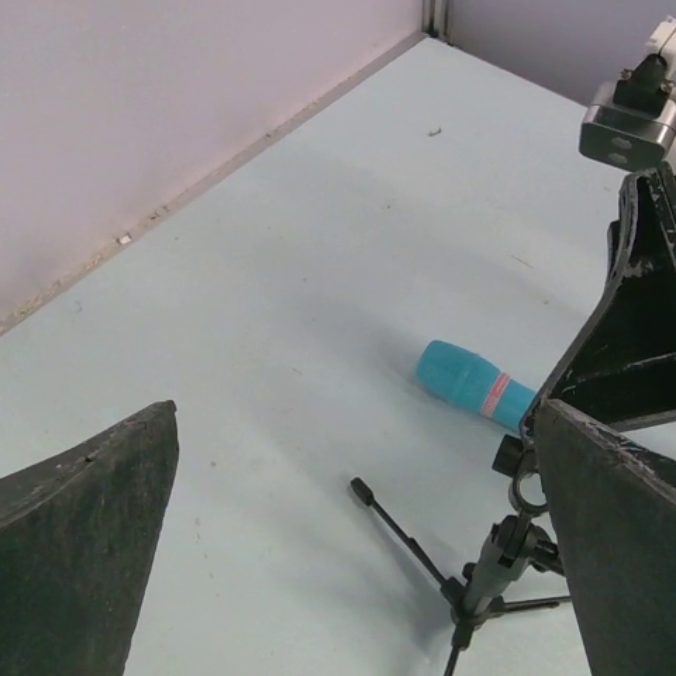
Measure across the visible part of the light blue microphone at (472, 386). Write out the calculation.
Actual size ≈ 4.2 cm
Opposite edges: (462, 408), (486, 360)
Apparent size = √((486 − 462)² + (408 − 360)²) = 54 px
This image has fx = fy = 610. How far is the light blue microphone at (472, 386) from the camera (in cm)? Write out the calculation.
Depth = focal length × actual size ÷ apparent size = 610 × 4.2 ÷ 54 = 47.4 cm
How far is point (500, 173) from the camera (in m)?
0.651
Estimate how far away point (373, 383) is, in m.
0.518
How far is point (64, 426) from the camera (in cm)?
50.7
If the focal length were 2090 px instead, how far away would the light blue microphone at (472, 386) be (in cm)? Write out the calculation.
Depth = focal length × actual size ÷ apparent size = 2090 × 4.2 ÷ 54 = 162.6 cm
